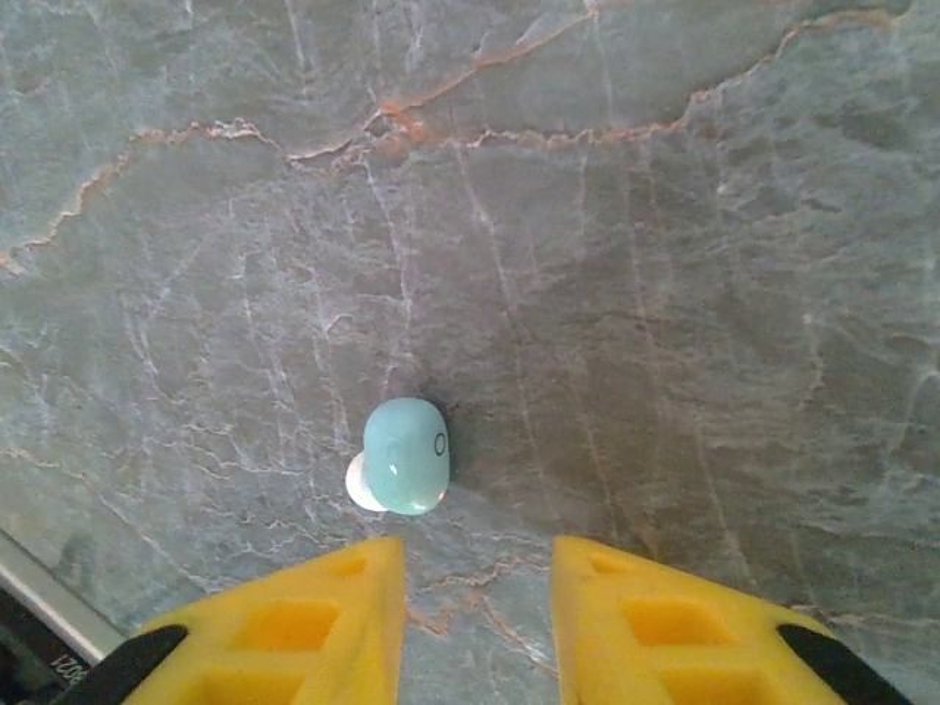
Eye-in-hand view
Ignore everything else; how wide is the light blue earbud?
0.6 inches

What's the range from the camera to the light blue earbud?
3.9 inches

